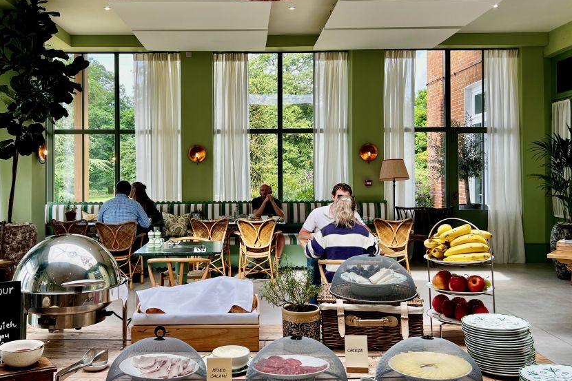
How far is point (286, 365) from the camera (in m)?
1.784
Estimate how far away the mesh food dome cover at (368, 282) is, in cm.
229.3
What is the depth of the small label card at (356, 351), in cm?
194.8
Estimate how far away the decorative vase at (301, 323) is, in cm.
211.3
